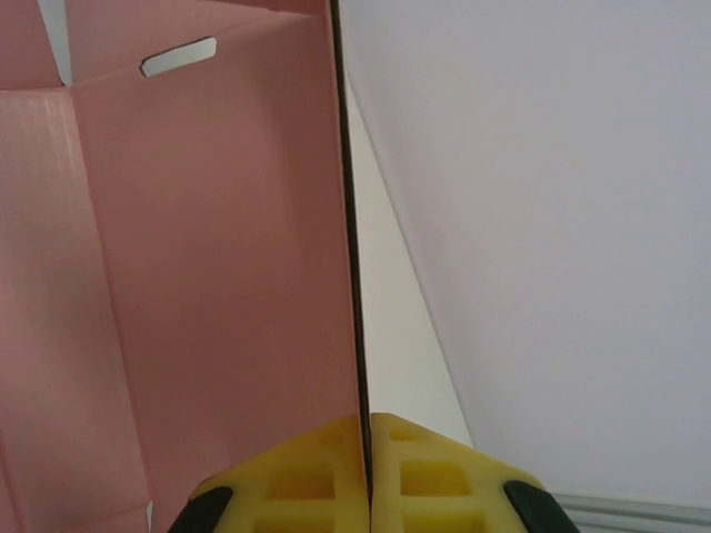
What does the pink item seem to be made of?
Cardboard or paperboard
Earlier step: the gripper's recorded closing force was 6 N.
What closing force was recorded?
6 N
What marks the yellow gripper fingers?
They have rectangular recesses in them.
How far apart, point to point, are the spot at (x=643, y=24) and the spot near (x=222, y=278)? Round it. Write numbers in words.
forty-one centimetres
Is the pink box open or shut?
Open
